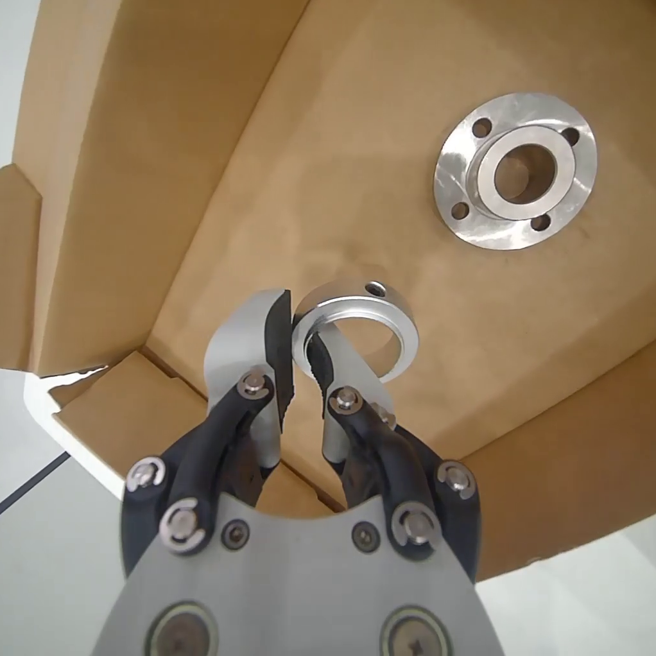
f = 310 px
depth at the metal collar located at (x=350, y=297) ... 0.104 m
camera depth of the flanged hub located at (x=459, y=190) ... 0.119 m
the flanged hub located at (x=459, y=190) real width ... 0.057 m
